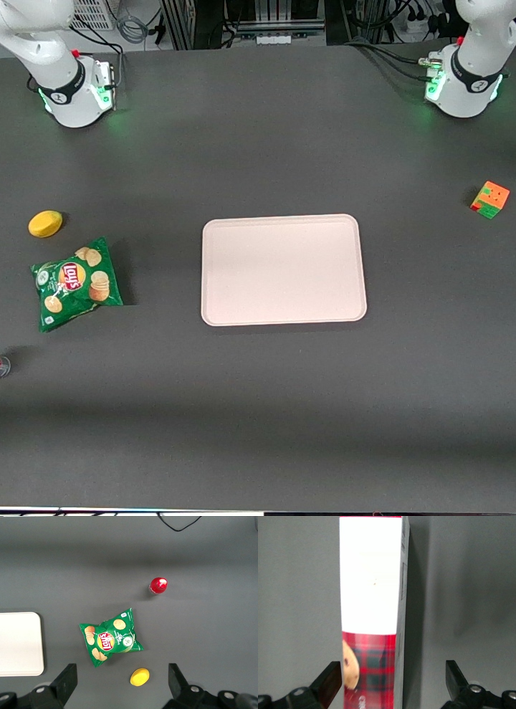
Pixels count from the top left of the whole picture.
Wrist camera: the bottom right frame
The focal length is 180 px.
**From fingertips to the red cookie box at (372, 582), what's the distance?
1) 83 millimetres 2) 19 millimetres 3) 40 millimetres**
1

